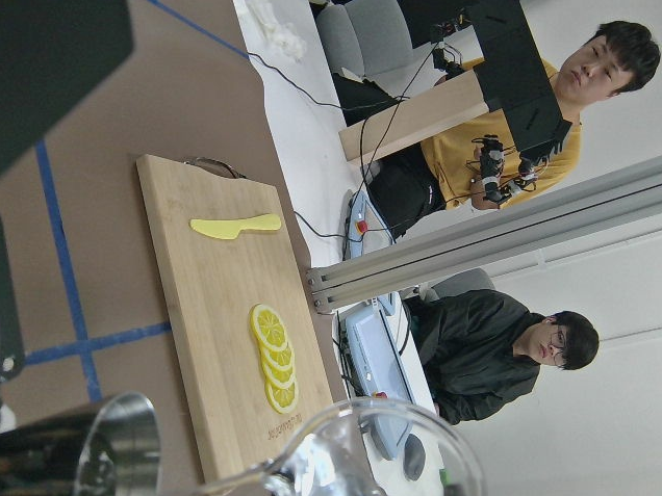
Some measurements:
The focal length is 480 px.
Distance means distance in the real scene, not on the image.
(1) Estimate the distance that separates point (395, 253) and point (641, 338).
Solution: Roughly 2.09 m.
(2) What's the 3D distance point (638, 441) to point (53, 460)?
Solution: Roughly 2.70 m in a straight line.
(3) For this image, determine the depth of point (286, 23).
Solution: Depth: 1.27 m.
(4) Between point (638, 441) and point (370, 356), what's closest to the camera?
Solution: Should be point (370, 356).
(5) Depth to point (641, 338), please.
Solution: Depth: 2.20 m.
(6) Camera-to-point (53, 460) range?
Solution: The depth is 0.13 m.
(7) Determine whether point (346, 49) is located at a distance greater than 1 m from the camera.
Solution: yes
